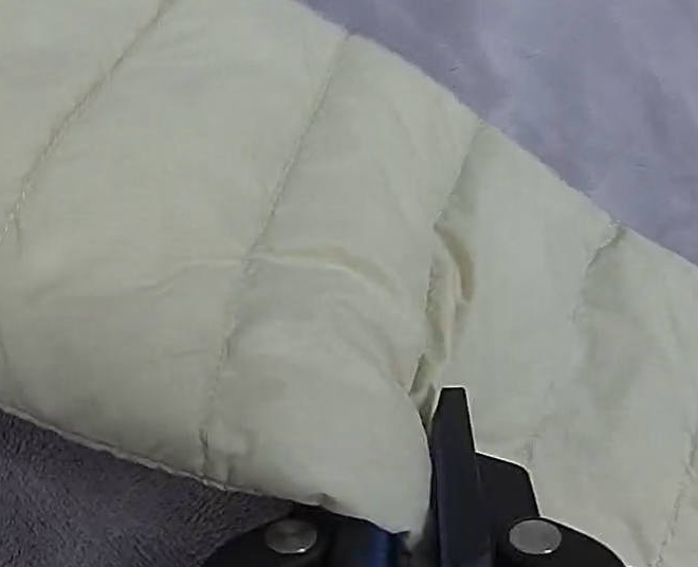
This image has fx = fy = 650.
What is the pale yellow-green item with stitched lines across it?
A quilted, padded garment, likely a jacket
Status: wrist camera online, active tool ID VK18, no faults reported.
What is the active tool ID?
VK18
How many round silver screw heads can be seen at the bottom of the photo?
Two
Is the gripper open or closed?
The gripper looks closed on a fold of fabric.
depth of the spot at x=369, y=450
9.4 centimeters
